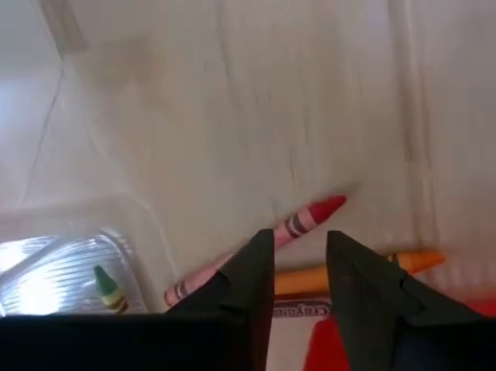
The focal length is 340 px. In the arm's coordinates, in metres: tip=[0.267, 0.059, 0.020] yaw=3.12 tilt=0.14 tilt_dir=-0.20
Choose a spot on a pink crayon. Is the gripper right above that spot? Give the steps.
Pink crayon: pixel (315, 213)
Where the gripper would land: (305, 216)
Offset right in the picture ≈ 0.003 m
Offset up in the picture ≈ 0.001 m
Picture right, in the arm's axes = (cos(yaw), sin(yaw)) = (cos(3.12), sin(3.12)) = (-1.000, 0.022)
Picture up, in the arm's axes = (-sin(yaw), cos(yaw)) = (-0.022, -1.000)
Move = offset right × picture right + offset up × picture up = 0.003 × (-1.000, 0.022) + 0.001 × (-0.022, -1.000) = (-0.003, -0.001) m
Goal = tip + move = (0.267, 0.059) + (-0.003, -0.001) = (0.264, 0.058) m
Length of the move = √((-0.003)² + (-0.001)²) = 0.003 m
Lined up (within 0.02 m)? 0.003 < 0.02, so yes
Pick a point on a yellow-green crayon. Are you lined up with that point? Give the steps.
Yellow-green crayon: pixel (111, 293)
Where the gripper would land: (305, 216)
Offset right in the picture ≈ -0.087 m
Offset up in the picture ≈ -0.043 m
Picture right, in the arm's axes = (cos(yaw), sin(yaw)) = (cos(3.12), sin(3.12)) = (-1.000, 0.022)
Picture up, in the arm's axes = (-sin(yaw), cos(yaw)) = (-0.022, -1.000)
Move = offset right × picture right + offset up × picture up = -0.087 × (-1.000, 0.022) + (-0.043) × (-0.022, -1.000) = (0.088, 0.041) m
Goal = tip + move = (0.267, 0.059) + (0.088, 0.041) = (0.355, 0.100) m
Length of the move = √(0.088² + 0.041²) = 0.097 m
Lined up (within 0.02 m)? 0.097 ≥ 0.02, so no
